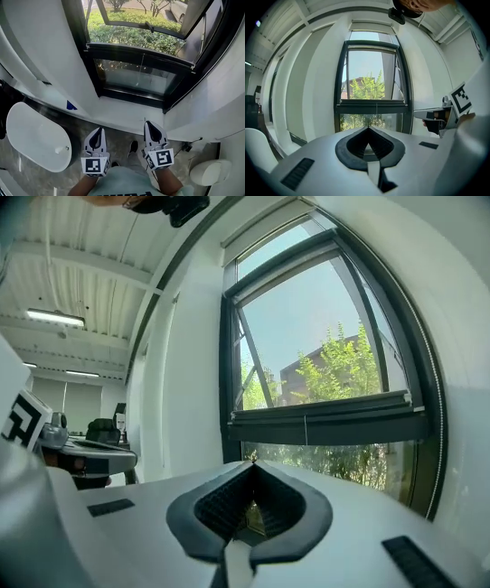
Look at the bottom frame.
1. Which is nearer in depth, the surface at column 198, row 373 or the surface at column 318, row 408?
the surface at column 318, row 408
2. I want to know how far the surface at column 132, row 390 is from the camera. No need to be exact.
2408 mm
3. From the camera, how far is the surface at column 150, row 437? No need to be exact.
1093 mm
